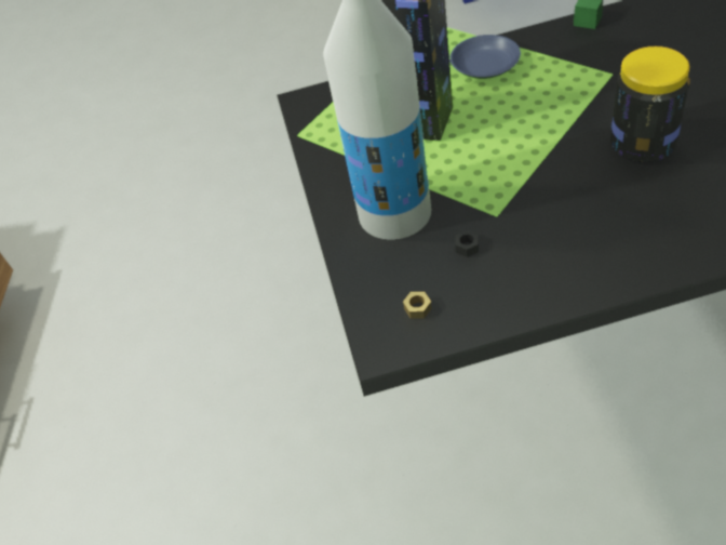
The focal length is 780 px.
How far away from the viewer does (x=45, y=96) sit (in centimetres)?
245.1

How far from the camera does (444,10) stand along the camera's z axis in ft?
3.067

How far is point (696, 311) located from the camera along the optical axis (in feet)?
5.252

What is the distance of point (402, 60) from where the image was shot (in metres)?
0.747

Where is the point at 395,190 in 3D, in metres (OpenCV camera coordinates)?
(0.036, -0.089, 0.858)

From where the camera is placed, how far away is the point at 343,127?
814 millimetres

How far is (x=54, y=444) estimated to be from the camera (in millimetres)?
1625

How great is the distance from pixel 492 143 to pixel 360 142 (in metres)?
0.253

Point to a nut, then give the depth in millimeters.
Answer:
(419, 310), 828 millimeters

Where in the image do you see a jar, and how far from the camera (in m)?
(649,104), 0.867 m

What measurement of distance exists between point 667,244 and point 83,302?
142.7 centimetres

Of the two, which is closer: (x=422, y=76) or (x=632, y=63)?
(x=632, y=63)

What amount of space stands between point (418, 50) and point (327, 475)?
875mm

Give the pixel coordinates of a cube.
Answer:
(588,13)

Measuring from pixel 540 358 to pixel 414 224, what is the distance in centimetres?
77.6

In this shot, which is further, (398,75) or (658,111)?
(658,111)

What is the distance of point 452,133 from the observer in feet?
3.348

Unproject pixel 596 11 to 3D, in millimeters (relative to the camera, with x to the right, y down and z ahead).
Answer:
(329, -367, 1098)

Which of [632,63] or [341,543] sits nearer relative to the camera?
[632,63]

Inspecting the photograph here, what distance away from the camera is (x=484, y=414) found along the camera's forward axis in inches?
59.96

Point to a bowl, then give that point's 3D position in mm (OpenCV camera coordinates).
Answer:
(485, 56), at (174, -305, 1108)
